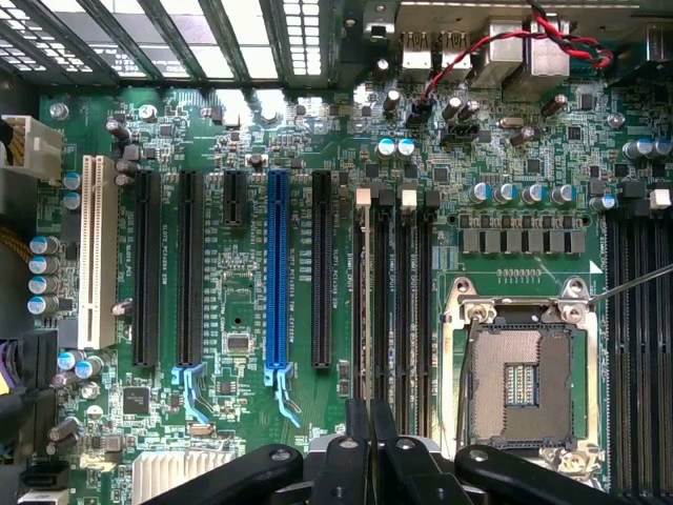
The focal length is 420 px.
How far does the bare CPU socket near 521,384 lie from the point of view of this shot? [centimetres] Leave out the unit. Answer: 19.7
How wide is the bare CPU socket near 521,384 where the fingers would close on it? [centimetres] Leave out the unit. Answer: 4.8
